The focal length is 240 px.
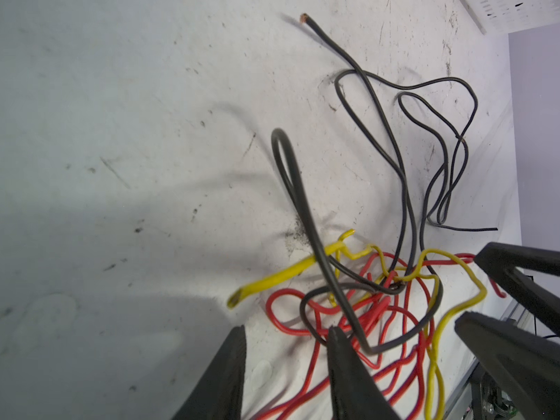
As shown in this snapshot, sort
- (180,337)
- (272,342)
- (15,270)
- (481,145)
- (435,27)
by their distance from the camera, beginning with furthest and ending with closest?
(481,145) > (435,27) > (272,342) > (180,337) > (15,270)

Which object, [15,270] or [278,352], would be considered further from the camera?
[278,352]

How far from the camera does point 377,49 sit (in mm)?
179

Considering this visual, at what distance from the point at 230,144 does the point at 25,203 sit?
6.8cm

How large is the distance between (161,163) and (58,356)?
0.065 meters

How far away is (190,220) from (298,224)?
5.6cm

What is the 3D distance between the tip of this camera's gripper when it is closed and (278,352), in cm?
3.1

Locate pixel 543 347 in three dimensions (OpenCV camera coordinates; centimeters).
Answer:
(9.8, 4.8, 8.5)

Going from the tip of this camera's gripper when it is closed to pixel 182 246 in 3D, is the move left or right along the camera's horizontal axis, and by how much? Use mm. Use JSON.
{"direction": "left", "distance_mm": 42}

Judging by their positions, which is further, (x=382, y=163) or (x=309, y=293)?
(x=382, y=163)

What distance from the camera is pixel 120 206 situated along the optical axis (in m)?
0.085

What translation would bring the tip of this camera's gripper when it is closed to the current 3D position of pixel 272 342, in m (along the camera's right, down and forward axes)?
(-0.007, 0.012, 0.024)

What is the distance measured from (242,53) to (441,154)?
231 millimetres

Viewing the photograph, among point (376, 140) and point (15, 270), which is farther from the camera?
point (376, 140)

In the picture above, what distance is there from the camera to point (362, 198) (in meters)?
0.162

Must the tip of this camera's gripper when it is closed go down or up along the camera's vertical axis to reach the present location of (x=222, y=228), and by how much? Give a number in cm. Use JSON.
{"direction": "up", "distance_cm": 4.2}

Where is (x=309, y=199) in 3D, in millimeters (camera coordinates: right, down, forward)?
(17, -6, 135)

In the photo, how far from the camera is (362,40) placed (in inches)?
6.62

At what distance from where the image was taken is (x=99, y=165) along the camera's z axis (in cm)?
8.2

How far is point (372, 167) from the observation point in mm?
171

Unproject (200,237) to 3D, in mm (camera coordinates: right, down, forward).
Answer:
(-33, 11, 100)

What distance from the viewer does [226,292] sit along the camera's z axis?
106 mm

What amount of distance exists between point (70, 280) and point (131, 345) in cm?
2.9

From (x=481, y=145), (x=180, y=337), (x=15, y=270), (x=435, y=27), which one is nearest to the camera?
(x=15, y=270)

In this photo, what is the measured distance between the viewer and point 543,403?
0.301ft

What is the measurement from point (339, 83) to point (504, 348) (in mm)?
152

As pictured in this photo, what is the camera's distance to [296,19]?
0.133 m
